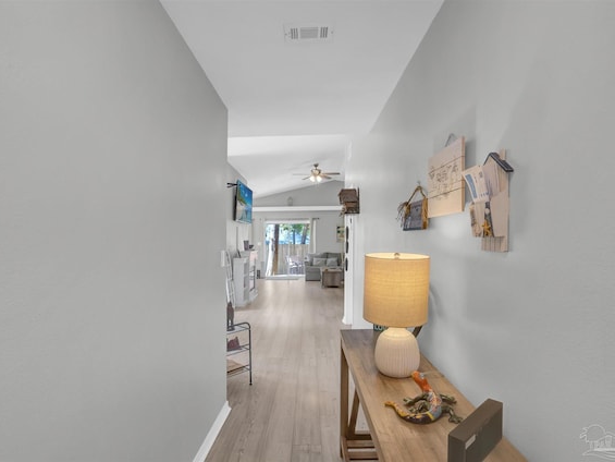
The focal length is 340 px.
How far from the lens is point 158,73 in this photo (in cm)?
149

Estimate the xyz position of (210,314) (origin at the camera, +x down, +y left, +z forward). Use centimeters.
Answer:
(57, 67, 232)

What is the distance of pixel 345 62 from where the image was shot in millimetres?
2108

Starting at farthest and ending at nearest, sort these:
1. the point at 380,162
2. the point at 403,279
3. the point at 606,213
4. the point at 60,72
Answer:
1. the point at 380,162
2. the point at 403,279
3. the point at 60,72
4. the point at 606,213

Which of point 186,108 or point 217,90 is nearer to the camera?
point 186,108

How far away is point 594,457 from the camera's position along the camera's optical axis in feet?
2.40

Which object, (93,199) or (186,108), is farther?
(186,108)

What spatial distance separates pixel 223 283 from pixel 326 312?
3.69m

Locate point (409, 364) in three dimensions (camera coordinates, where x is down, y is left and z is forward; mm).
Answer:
(542, -413, 1415)

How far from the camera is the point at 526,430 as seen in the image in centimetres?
95

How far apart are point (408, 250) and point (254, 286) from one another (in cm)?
570

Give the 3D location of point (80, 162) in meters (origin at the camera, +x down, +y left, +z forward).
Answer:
(-0.19, 0.65, 0.95)

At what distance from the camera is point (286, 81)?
7.66 feet

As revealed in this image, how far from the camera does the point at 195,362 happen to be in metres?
1.99

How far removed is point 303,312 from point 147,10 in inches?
208

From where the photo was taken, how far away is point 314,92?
253 cm

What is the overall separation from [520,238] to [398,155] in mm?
1501

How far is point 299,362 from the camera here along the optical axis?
3683 mm

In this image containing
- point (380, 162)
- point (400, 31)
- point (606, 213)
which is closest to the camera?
point (606, 213)

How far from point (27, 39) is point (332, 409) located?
280cm

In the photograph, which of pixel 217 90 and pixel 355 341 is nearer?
pixel 355 341

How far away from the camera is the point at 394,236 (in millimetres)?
2509

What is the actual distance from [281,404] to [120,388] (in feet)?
6.07
